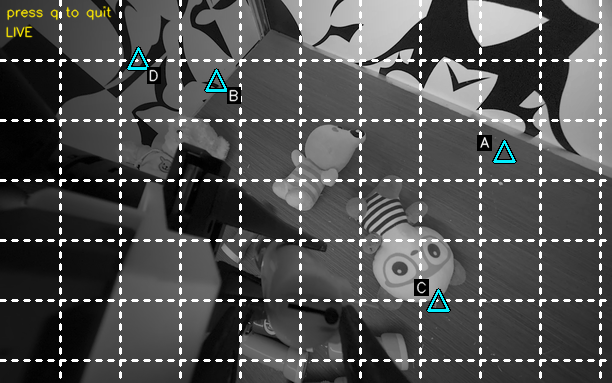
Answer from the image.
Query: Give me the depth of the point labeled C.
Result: 37.3 cm.
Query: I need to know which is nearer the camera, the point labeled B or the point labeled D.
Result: The point labeled D.
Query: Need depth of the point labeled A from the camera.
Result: 43.8 cm.
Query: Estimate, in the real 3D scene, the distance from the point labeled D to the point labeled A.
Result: 83.5 cm.
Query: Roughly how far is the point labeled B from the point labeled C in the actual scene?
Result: 79.3 cm.
